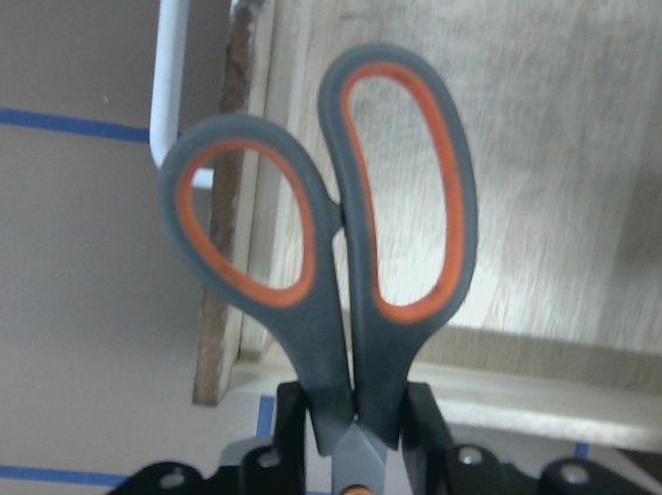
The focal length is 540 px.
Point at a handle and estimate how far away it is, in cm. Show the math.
Location: (390, 331)
Opposite edges: (348, 250), (476, 233)
Span in the image = √((476 − 348)² + (250 − 233)²) = 129 px
True span ≈ 3.4 cm
Depth = focal length × true span / span in the image = 540 × 3.4 / 129 = 14.2 cm
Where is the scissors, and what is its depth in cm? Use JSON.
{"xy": [356, 418], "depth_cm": 15.3}
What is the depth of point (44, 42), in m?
0.350
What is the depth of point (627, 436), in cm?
25.5
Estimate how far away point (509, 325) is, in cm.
31.4
